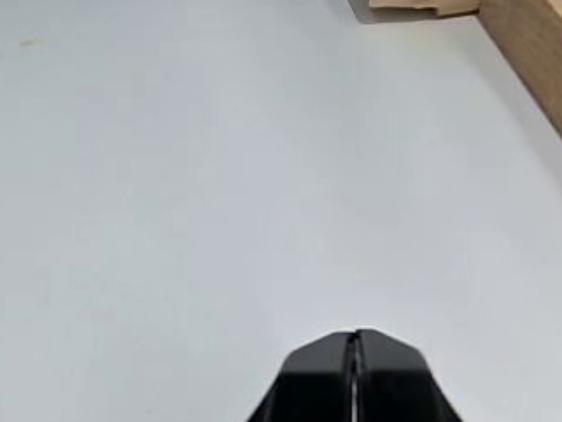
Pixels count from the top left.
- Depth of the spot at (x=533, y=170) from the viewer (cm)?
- Approximately 14.7 cm
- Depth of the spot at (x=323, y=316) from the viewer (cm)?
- Approximately 12.0 cm
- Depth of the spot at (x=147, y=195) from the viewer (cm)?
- Approximately 14.8 cm
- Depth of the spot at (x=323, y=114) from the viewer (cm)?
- Approximately 16.8 cm
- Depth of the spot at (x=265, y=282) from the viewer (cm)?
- Approximately 12.6 cm
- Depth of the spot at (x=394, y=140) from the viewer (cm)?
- Approximately 15.8 cm
